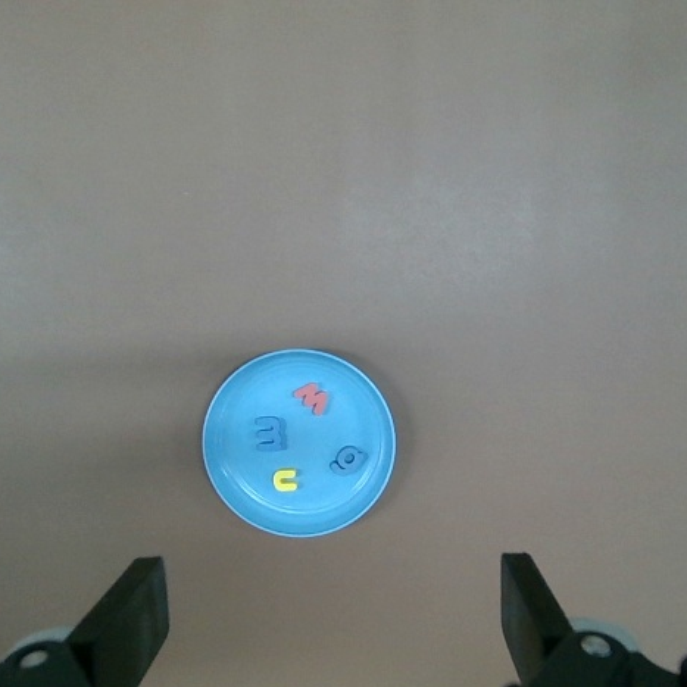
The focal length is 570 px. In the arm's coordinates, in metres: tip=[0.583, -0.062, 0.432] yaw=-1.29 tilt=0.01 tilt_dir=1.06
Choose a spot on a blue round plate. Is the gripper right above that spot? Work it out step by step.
Blue round plate: pixel (299, 430)
Spot straight below the gripper: (361, 367)
Error right in the picture ≈ -0.066 m
Error up in the picture ≈ -0.065 m
Picture right, in the arm's axes = (cos(yaw), sin(yaw)) = (cos(-1.29), sin(-1.29)) = (0.277, -0.961)
Picture up, in the arm's axes = (-sin(yaw), cos(yaw)) = (0.961, 0.277)
Move = error right · picture right + error up · picture up = -0.066 · (0.277, -0.961) + (-0.065) · (0.961, 0.277) = (-0.081, 0.045) m
Goal = tip + move = (0.583, -0.062) + (-0.081, 0.045) = (0.502, -0.017) m
Length of the move = √((-0.081)² + 0.045²) = 0.093 m
Lined up (within 0.02 m)? 0.093 ≥ 0.02, so no
